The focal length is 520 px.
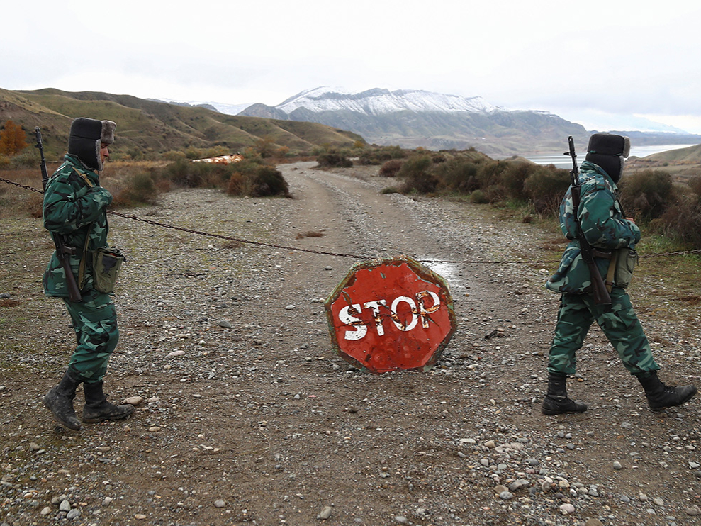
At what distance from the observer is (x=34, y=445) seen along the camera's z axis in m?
3.79

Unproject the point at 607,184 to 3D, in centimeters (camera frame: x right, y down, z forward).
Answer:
(199, -61, 397)

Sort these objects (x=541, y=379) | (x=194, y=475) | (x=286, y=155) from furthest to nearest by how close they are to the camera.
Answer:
1. (x=286, y=155)
2. (x=541, y=379)
3. (x=194, y=475)

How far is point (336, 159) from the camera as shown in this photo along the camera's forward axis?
137ft

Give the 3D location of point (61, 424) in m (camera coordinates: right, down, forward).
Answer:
(-2.20, 1.23, 4.05)

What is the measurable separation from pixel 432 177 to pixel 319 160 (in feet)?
71.2

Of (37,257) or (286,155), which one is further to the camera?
(286,155)

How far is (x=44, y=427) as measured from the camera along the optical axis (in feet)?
13.4

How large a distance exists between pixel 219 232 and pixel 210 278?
477 cm

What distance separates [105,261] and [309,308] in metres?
3.70

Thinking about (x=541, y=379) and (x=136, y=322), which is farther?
(x=136, y=322)

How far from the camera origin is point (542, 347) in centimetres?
574

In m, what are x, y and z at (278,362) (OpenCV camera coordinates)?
(-0.76, 1.05, 5.53)

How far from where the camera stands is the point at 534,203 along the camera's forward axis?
49.8 ft

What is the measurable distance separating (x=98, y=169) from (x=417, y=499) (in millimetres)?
3437

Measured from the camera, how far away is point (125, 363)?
5397 mm

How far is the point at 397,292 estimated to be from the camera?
17.3 ft

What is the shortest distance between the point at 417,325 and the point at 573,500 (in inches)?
92.6

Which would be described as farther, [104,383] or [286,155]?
[286,155]

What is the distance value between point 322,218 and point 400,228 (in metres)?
3.17

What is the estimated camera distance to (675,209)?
10540 mm

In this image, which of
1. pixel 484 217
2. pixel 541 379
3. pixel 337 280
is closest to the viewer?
pixel 541 379

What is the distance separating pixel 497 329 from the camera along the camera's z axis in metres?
6.36
